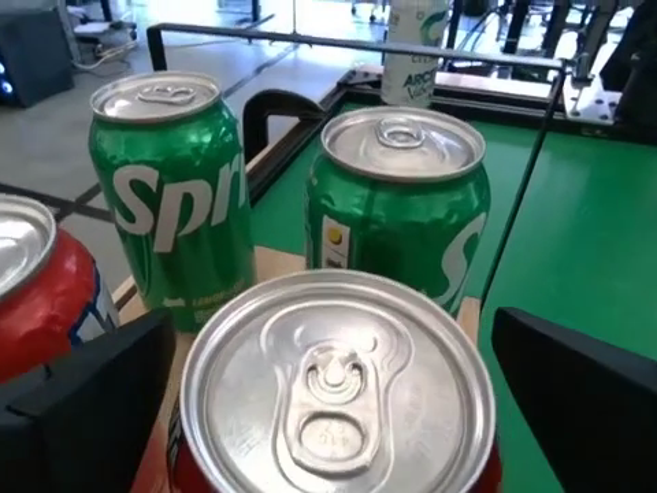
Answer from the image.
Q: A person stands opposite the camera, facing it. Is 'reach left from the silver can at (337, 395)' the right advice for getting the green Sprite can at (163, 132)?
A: no
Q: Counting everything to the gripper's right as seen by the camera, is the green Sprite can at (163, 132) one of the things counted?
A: no
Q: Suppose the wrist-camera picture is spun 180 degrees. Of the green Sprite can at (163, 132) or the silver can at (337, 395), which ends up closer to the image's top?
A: the silver can
